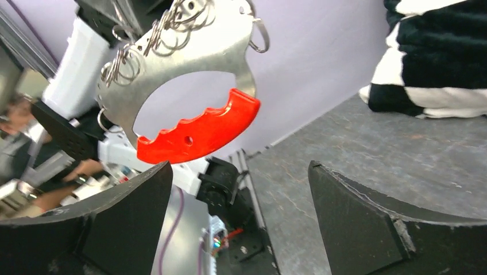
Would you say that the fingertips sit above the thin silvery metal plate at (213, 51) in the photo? no
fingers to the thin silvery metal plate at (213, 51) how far 68 millimetres
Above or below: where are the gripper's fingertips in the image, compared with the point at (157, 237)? above
